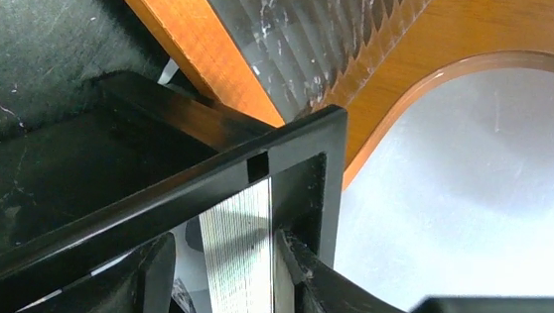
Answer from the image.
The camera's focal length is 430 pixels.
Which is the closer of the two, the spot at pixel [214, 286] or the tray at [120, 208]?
That's the tray at [120, 208].
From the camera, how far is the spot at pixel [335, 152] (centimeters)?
Maybe 13.1 centimeters.
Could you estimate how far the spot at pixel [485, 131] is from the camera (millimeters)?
Looks like 272 millimeters.
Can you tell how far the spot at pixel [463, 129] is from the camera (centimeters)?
Its depth is about 28.1 centimeters.
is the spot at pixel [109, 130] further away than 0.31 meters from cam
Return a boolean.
False
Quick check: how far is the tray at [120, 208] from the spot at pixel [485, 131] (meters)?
About 0.243 meters, straight-line.
